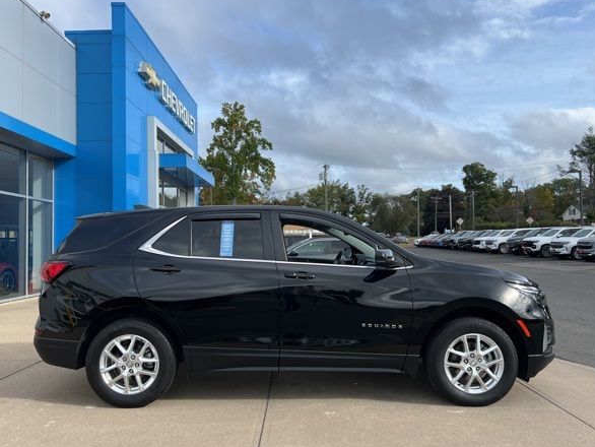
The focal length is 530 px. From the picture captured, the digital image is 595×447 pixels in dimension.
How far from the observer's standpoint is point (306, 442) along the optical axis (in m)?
3.88

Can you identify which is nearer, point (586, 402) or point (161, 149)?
point (586, 402)

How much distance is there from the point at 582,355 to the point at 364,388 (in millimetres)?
3408

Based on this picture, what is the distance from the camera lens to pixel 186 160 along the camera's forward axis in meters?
17.8

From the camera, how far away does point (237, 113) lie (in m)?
31.1

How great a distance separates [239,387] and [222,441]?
1318 mm

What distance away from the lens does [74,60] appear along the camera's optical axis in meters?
14.1

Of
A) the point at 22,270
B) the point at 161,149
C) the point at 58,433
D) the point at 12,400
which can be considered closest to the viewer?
the point at 58,433

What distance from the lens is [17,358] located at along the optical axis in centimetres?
645

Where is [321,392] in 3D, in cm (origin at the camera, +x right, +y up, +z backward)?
(22, -160, -502)

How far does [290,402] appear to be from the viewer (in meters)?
4.73

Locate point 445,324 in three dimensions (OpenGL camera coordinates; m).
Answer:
(1.29, -0.88, -4.67)

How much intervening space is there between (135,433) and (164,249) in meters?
1.55

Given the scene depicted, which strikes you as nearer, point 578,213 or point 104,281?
point 104,281

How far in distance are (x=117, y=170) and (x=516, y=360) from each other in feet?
38.7

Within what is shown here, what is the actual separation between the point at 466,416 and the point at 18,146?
1142 cm

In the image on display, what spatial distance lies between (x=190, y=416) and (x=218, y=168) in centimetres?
2729

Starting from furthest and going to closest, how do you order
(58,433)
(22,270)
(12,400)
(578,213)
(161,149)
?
(578,213), (161,149), (22,270), (12,400), (58,433)

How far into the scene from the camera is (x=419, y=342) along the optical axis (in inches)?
183

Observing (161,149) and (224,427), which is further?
(161,149)

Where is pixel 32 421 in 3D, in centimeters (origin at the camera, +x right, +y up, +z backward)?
(-217, -162, -433)

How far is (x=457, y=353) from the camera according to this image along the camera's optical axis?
4.61 metres

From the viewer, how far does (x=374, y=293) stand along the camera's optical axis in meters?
4.62
